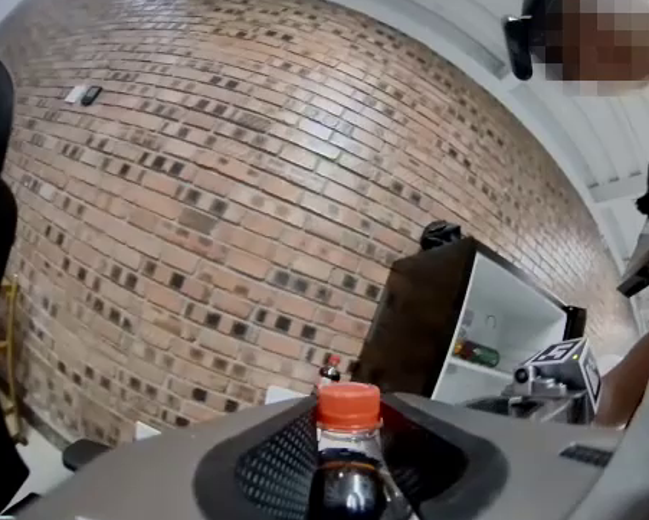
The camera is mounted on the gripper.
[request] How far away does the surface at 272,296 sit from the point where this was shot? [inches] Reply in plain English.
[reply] It's roughly 23.7 inches from the lens.
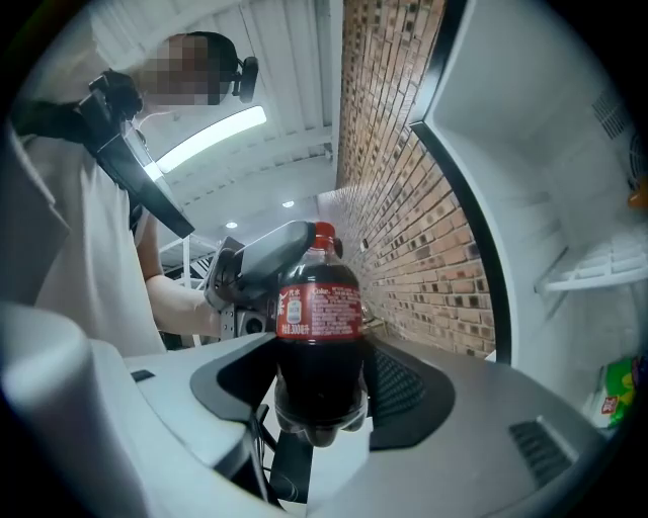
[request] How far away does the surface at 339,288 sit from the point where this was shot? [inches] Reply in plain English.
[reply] It's roughly 4.1 inches from the lens.
